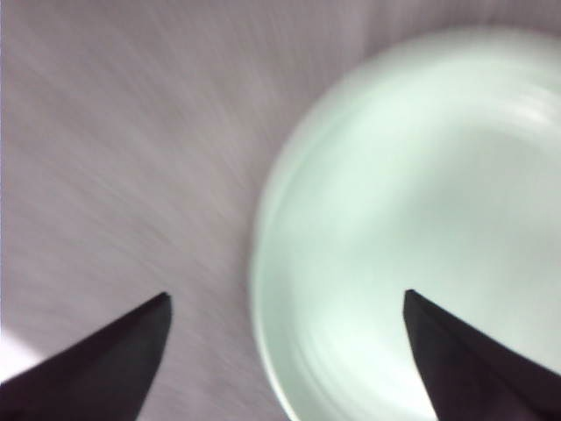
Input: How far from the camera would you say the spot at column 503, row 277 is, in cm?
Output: 19.2 centimeters
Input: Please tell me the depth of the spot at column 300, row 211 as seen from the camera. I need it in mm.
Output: 180 millimeters
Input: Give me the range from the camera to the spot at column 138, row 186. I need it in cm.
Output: 19.6 centimeters
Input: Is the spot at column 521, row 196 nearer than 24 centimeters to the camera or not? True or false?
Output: true
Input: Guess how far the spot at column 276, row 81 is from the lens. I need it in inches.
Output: 7.7 inches
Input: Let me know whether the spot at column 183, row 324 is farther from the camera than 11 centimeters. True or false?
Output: true
